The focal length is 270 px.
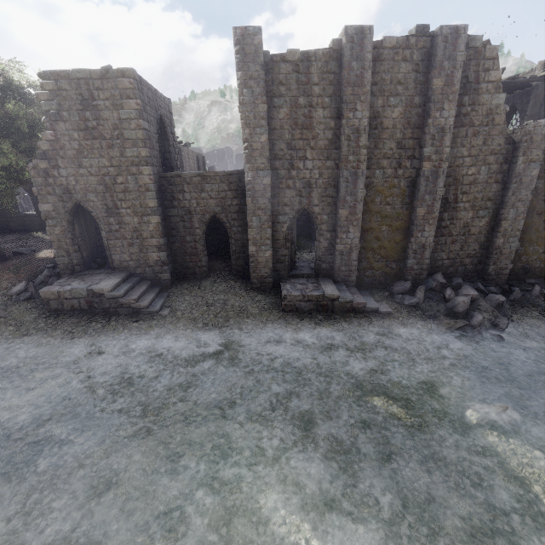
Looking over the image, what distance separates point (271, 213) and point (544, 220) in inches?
621

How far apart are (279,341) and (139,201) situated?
10.3 m

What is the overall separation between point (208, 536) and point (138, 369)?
21.7 feet

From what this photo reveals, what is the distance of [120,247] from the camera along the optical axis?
1522cm

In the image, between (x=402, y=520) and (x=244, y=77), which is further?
(x=244, y=77)

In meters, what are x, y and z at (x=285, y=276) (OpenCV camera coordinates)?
(0.80, 0.23, 16.44)

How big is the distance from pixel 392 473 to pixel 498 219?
1503cm

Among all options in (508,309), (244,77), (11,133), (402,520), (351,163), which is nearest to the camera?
(402,520)

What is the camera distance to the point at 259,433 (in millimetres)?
8852

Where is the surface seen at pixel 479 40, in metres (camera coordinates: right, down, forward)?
(9.65, -10.80, 12.68)

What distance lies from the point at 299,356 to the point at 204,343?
4.39 meters

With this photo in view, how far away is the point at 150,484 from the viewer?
7.45m

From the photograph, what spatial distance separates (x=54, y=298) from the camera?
13562 mm

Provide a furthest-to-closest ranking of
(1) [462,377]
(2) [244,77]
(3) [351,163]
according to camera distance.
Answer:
(3) [351,163] > (2) [244,77] > (1) [462,377]

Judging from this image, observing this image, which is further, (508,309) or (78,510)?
(508,309)

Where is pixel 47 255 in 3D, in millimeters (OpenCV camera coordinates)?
(-15860, -1169, 19188)

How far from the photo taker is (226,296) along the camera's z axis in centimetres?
1573

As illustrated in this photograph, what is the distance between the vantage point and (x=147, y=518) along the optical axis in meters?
6.73

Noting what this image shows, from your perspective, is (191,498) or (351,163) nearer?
(191,498)

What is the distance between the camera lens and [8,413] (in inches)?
363

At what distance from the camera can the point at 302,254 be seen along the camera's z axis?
20.5 meters

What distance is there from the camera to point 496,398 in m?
10.4

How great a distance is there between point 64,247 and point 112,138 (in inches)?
259
